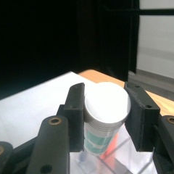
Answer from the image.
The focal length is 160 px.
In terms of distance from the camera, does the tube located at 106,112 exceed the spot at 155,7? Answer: No.
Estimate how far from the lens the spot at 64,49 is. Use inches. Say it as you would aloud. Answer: Forty-nine inches.
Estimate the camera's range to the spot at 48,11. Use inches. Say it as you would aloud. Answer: Forty-two inches.
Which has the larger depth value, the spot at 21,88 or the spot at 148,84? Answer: The spot at 148,84.
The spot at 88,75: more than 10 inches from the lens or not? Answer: Yes.
